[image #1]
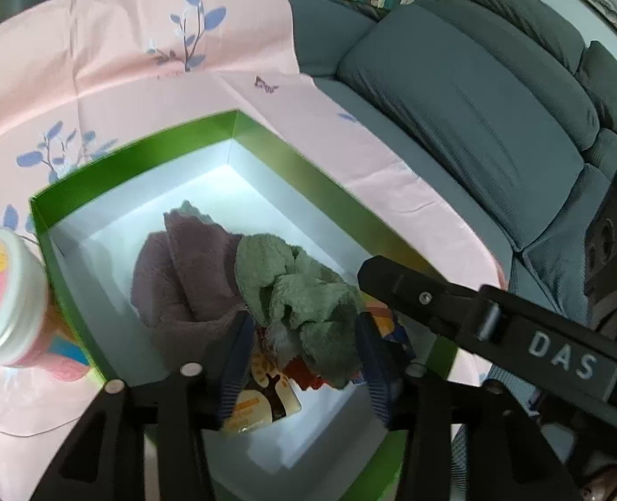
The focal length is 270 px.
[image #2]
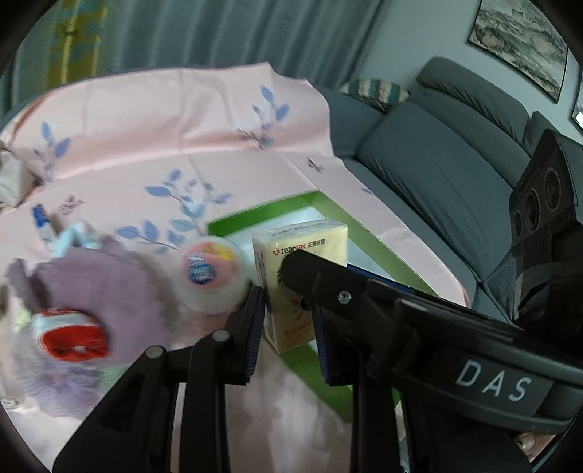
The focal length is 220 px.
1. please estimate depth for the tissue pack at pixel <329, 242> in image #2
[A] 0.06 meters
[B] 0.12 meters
B
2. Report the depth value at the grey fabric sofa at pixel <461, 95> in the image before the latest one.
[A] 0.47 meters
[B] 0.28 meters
A
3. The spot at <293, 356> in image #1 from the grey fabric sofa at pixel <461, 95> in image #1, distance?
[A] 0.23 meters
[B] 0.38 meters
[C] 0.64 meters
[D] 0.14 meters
C
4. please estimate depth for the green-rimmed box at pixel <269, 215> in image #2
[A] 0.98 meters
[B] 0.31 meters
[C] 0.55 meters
B
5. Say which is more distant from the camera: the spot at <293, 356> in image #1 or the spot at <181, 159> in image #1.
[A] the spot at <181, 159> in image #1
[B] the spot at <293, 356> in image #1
A
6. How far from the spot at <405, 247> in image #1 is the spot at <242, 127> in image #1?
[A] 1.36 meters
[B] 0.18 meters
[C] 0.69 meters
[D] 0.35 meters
B
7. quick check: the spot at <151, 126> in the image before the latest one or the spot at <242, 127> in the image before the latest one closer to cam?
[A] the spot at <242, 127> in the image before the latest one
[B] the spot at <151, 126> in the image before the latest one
A
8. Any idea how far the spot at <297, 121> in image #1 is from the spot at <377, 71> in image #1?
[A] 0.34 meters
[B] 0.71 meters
A
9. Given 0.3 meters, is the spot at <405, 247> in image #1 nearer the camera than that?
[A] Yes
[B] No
A
